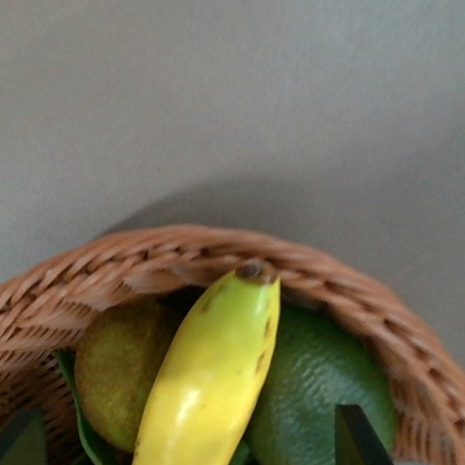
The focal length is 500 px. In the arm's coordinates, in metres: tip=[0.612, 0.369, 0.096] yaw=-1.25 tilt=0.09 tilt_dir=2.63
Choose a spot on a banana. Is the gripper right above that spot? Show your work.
Banana: pixel (201, 415)
Where the gripper would land: (193, 402)
Offset right in the image ≈ 0.003 m
Offset up in the image ≈ -0.005 m
Image right, in the arm's axes = (cos(yaw), sin(yaw)) = (cos(-1.25), sin(-1.25)) = (0.315, -0.949)
Image up, in the arm's axes = (-sin(yaw), cos(yaw)) = (0.949, 0.315)
Move = offset right × image right + offset up × image up = 0.003 × (0.315, -0.949) + (-0.005) × (0.949, 0.315) = (-0.004, -0.004) m
New position = tip + move = (0.612, 0.369) + (-0.004, -0.004) = (0.608, 0.365) m
Length of the move = √((-0.004)² + (-0.004)²) = 0.006 m
Lined up (within 0.02 m)? 0.006 < 0.02, so yes
